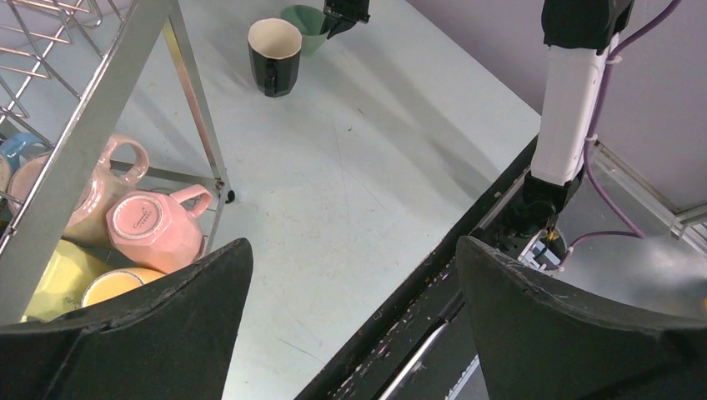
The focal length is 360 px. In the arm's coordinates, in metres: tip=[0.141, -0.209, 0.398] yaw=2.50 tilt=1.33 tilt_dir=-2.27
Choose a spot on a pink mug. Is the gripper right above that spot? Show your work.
Pink mug: at (153, 227)
Going straight down, the gripper lands at: (294, 332)
Gap right in the image ≈ -0.155 m
Gap up in the image ≈ 0.082 m
Image right, in the arm's axes = (cos(yaw), sin(yaw)) = (cos(2.50), sin(2.50)) = (-0.801, 0.598)
Image up, in the arm's axes = (-sin(yaw), cos(yaw)) = (-0.598, -0.801)
Move = gap right × image right + gap up × image up = -0.155 × (-0.801, 0.598) + 0.082 × (-0.598, -0.801) = (0.075, -0.158) m
Goal = tip + move = (0.141, -0.209) + (0.075, -0.158) = (0.216, -0.367) m
Length of the move = √(0.075² + (-0.158)²) = 0.175 m
Lined up (within 0.02 m)? 0.175 ≥ 0.02, so no
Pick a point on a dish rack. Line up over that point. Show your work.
Dish rack: at (133, 20)
Going straight down, the gripper lands at: (294, 332)
Gap right in the image ≈ -0.124 m
Gap up in the image ≈ 0.136 m
Image right, in the arm's axes = (cos(yaw), sin(yaw)) = (cos(2.50), sin(2.50)) = (-0.801, 0.598)
Image up, in the arm's axes = (-sin(yaw), cos(yaw)) = (-0.598, -0.801)
Move = gap right × image right + gap up × image up = -0.124 × (-0.801, 0.598) + 0.136 × (-0.598, -0.801) = (0.018, -0.183) m
Goal = tip + move = (0.141, -0.209) + (0.018, -0.183) = (0.159, -0.392) m
Length of the move = √(0.018² + (-0.183)²) = 0.184 m
Lined up to begin with (within 0.02 m)? 0.184 ≥ 0.02, so no
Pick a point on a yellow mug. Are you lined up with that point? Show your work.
Yellow mug: at (118, 281)
Going straight down, the gripper lands at: (294, 332)
Gap right in the image ≈ -0.179 m
Gap up in the image ≈ 0.030 m
Image right, in the arm's axes = (cos(yaw), sin(yaw)) = (cos(2.50), sin(2.50)) = (-0.801, 0.598)
Image up, in the arm's axes = (-sin(yaw), cos(yaw)) = (-0.598, -0.801)
Move = gap right × image right + gap up × image up = -0.179 × (-0.801, 0.598) + 0.030 × (-0.598, -0.801) = (0.125, -0.131) m
Goal = tip + move = (0.141, -0.209) + (0.125, -0.131) = (0.266, -0.340) m
Length of the move = √(0.125² + (-0.131)²) = 0.181 m
Lined up (within 0.02 m)? 0.181 ≥ 0.02, so no
